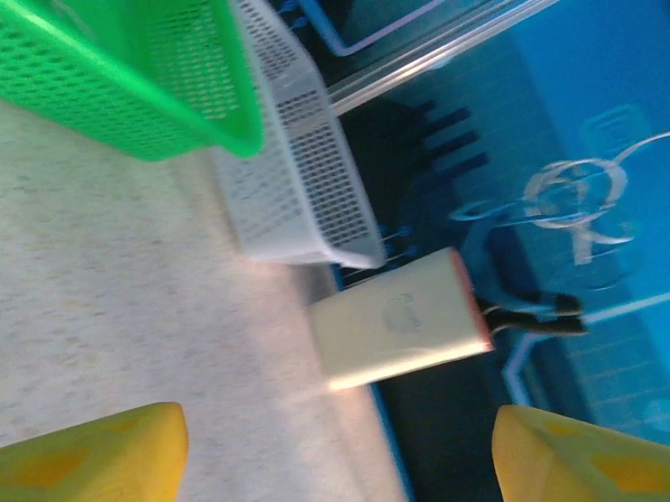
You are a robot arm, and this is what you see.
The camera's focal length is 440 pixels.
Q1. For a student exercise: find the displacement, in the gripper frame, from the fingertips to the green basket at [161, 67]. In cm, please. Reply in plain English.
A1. 17.5cm to the left, 5.5cm up and 39.5cm forward in the gripper frame.

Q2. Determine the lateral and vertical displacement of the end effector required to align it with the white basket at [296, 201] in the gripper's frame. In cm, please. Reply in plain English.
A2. To line the gripper up with the white basket at [296, 201] in its own frame, it should move 4.2cm to the left and 5.9cm down.

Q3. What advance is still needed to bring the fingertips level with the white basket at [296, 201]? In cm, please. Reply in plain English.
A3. Around 32.9cm to go.

